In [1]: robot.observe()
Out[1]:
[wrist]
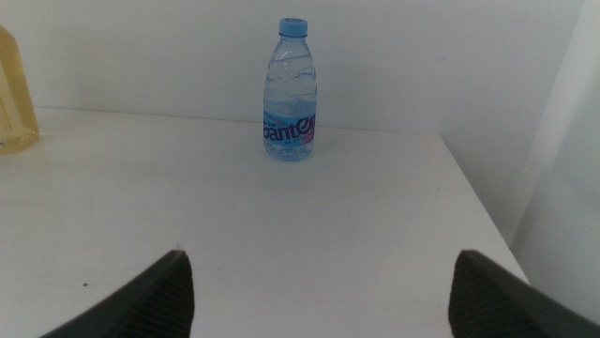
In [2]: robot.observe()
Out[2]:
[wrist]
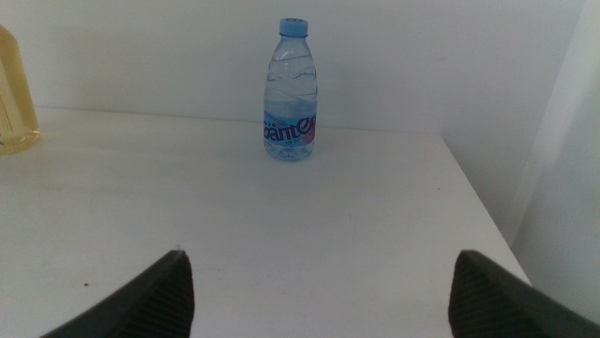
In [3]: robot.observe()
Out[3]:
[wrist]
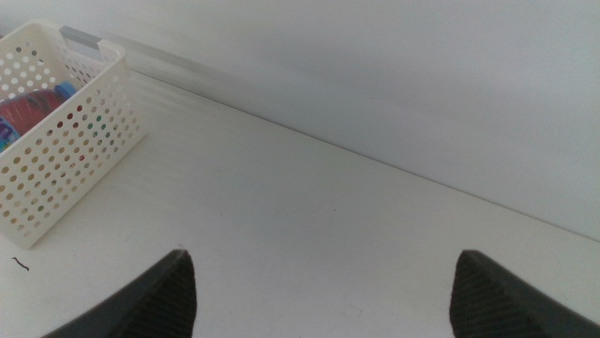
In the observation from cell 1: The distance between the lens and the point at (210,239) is 39.2 cm.
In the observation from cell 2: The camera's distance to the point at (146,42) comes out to 58.8 cm.
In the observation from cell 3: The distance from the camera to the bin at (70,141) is 52.2 cm.
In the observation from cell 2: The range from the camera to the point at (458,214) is 46.1 cm.
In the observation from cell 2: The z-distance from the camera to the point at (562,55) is 58.9 cm.
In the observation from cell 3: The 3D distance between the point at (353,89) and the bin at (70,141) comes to 35.6 cm.
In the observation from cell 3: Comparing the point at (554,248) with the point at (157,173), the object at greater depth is the point at (157,173).
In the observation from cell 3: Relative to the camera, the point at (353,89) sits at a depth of 53.7 cm.
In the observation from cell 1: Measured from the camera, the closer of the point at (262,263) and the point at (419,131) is the point at (262,263).
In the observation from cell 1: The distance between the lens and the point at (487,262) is 10.5 cm.
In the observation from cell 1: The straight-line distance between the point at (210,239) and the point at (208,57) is 30.6 cm.
